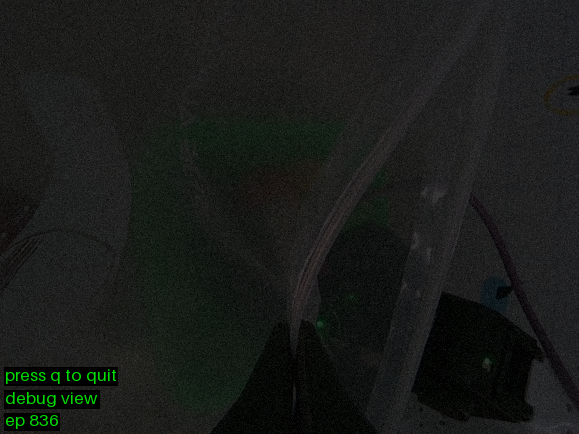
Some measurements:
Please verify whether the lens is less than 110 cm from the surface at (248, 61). Yes.
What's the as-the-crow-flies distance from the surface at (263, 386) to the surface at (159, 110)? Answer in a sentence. The straight-line distance between the surface at (263, 386) and the surface at (159, 110) is 36.2 cm.
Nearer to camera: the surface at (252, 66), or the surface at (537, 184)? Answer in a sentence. The surface at (252, 66) and the surface at (537, 184) differ in depth, and the closer of them is the surface at (252, 66).
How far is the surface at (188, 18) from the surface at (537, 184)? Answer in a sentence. The real-world distance between the surface at (188, 18) and the surface at (537, 184) is approximately 64.8 cm.
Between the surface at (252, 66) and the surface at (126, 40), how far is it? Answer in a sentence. The Euclidean distance from the surface at (126, 40) to the surface at (252, 66) measures 16.4 cm.
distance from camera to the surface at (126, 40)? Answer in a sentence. The camera sees the surface at (126, 40) at a depth of 34.6 cm.
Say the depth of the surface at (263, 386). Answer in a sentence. The camera is separated from the surface at (263, 386) by 6.3 cm.
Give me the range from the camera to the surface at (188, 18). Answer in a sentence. From the look of it, the surface at (188, 18) is 39.3 cm from the camera.
